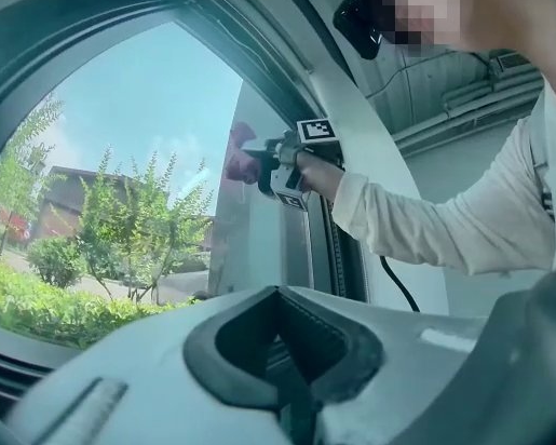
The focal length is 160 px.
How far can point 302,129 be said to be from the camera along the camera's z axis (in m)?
0.248

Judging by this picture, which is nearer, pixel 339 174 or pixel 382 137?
pixel 339 174

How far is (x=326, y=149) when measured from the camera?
24.8 cm

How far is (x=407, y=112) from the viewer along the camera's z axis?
140.4 cm

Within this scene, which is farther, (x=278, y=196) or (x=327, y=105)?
(x=327, y=105)

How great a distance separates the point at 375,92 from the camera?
122.4cm

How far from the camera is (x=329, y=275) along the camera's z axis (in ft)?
1.451

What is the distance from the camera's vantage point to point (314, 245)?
0.496m

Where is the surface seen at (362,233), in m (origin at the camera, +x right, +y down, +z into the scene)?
(0.141, 0.021, 0.258)

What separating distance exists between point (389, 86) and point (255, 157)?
194.5 centimetres

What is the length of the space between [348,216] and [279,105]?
22.64 inches

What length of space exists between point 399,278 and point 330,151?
1.304 feet

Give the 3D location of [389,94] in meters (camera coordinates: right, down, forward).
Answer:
(1.214, -1.333, 1.236)

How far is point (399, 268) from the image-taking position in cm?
39.7

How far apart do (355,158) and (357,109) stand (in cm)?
26.2

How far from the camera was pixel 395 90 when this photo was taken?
46.42 inches

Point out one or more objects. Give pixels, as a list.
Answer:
- pale blue sky (143, 90)
